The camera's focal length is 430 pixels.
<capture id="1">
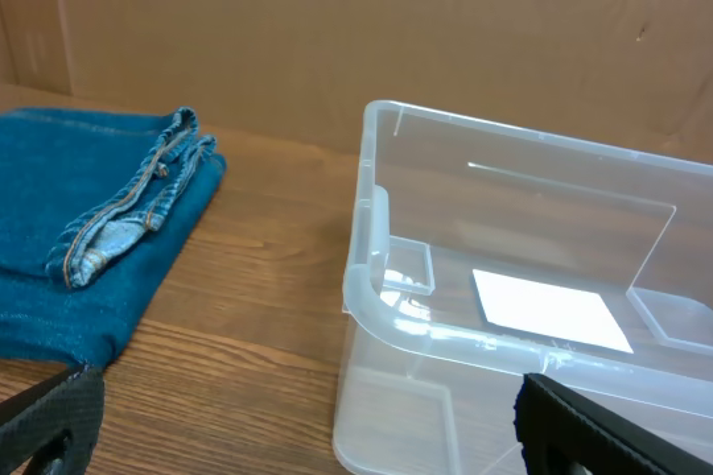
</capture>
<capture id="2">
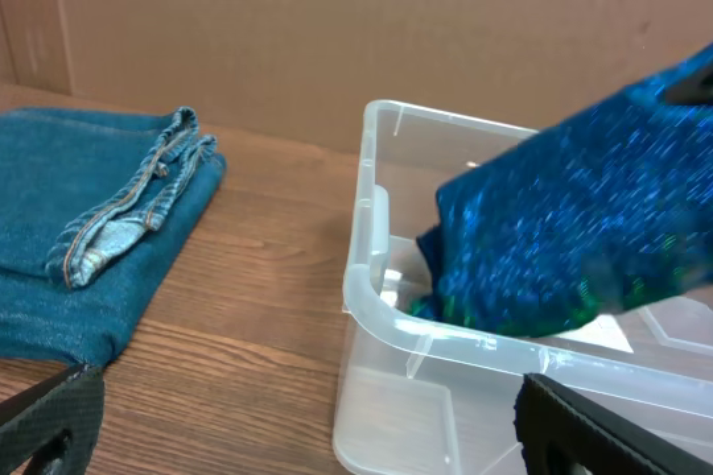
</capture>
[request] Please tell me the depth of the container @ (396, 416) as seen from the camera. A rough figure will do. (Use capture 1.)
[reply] I'd say 0.20 m.
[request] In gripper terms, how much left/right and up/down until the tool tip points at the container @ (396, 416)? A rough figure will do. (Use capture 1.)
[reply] 0.04 m to the right and 0.09 m down in the gripper's own frame.
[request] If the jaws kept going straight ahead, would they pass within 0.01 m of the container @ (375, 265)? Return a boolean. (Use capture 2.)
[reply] False
